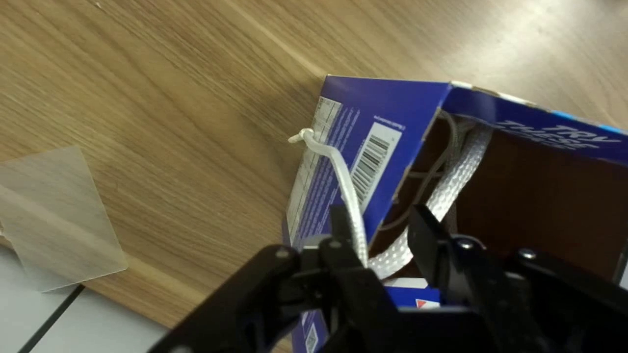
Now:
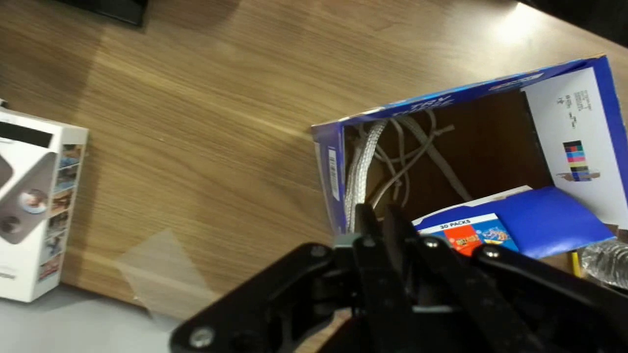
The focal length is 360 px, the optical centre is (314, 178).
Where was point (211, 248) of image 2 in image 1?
[137, 191]
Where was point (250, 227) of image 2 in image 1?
[203, 178]
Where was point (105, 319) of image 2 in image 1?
out of view
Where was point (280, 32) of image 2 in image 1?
out of view
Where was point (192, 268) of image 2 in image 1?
[102, 212]
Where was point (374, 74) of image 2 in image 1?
[438, 16]
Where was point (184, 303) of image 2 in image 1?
[77, 258]
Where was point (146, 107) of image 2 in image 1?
out of view
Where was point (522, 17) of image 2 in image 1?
out of view
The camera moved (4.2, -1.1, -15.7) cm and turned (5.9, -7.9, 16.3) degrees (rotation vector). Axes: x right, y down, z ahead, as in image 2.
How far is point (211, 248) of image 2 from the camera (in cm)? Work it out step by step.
In image 1: (137, 191)
Lens distortion: small
With the camera's turn undone = (137, 191) rotated by (-5.9, 7.9, -16.3) degrees = (208, 267)
Disparity in y = 267 - 248 = 19 px
Pixels from centre = 267 - 178 = 89 px
Depth = (focal length · move down - pixels from centre · move ahead) / disparity = (360 · (-1.1) - 89 · (-15.7)) / 19 = (-396 - (-1397.3)) / 19 = 1001.3 / 19 = 52.7 cm
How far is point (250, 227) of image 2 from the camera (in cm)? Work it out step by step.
In image 1: (203, 178)
Lens distortion: small
With the camera's turn undone = (203, 178) rotated by (-5.9, 7.9, -16.3) degrees = (264, 238)
Disparity in x = 264 - 250 = 14 px
Pixels from centre = 264 - 314 = -50 px
Depth = (focal length · move right - pixels from centre · move ahead) / disparity = (360 · 4.2 - (-50) · (-15.7)) / 14 = (1512 - 785) / 14 = 727 / 14 = 51.9 cm
